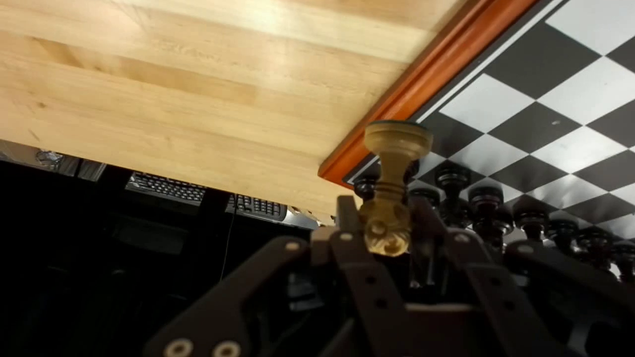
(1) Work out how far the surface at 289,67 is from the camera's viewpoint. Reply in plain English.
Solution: It's 260 millimeters away.
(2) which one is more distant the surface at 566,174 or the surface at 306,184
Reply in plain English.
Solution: That would be the surface at 306,184.
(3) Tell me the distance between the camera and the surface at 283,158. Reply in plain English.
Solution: Approximately 367 millimeters.
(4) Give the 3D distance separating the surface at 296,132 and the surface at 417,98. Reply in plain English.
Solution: Estimated: 122 millimeters.
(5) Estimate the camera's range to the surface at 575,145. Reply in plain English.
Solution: That's 246 millimeters.
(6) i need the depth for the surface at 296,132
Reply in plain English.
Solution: Roughly 325 millimeters from the viewpoint.
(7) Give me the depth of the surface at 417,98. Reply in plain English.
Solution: I'd estimate 236 millimeters.
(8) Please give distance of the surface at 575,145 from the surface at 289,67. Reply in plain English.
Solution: I get 203 millimeters.
